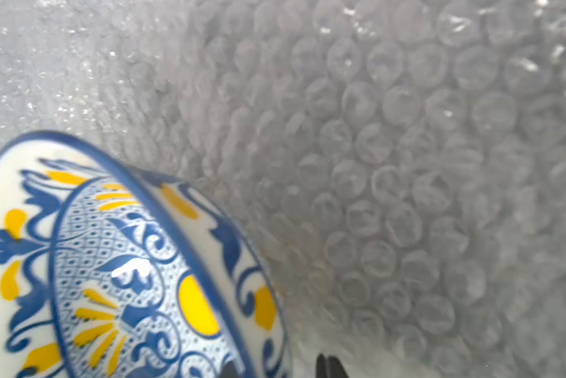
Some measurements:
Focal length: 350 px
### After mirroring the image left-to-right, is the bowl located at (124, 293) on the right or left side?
Right.

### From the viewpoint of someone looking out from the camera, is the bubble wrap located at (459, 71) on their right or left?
Right.

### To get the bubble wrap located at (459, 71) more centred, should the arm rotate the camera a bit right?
Yes.

